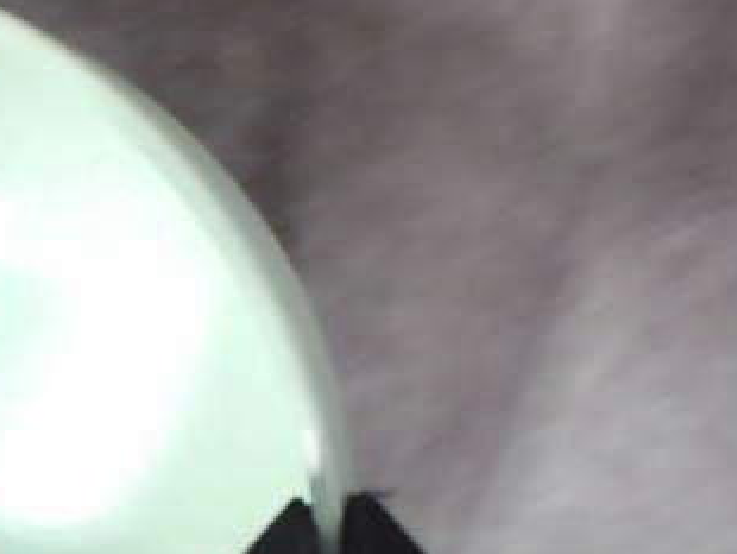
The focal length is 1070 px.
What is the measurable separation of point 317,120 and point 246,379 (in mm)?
43

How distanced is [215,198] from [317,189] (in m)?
0.042

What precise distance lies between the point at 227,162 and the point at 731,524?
9.5 cm

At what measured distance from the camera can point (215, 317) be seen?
15.5cm

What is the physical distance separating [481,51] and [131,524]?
0.294 feet

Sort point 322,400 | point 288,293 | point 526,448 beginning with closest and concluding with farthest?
point 322,400, point 288,293, point 526,448

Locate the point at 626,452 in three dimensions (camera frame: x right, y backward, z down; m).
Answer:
(0.039, -0.164, 0.027)

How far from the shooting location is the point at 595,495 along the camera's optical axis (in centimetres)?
16.7

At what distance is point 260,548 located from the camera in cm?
10.9

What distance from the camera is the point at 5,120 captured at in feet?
0.487

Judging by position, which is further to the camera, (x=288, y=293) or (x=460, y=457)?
(x=460, y=457)

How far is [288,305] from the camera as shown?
0.453 ft

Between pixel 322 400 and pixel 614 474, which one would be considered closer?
pixel 322 400

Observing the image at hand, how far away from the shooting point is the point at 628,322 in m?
0.161

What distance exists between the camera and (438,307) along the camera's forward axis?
167 millimetres

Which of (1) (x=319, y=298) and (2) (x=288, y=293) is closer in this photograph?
(2) (x=288, y=293)

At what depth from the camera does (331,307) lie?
0.172 m

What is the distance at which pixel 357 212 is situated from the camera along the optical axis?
0.552 ft

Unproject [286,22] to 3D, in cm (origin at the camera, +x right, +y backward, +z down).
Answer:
(-1.3, -16.6, -3.9)

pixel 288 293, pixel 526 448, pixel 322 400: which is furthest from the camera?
pixel 526 448

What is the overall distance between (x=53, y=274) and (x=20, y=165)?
0.060 feet

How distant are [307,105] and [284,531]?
0.076 meters

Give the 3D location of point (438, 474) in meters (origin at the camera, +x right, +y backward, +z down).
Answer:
(0.011, -0.172, 0.031)
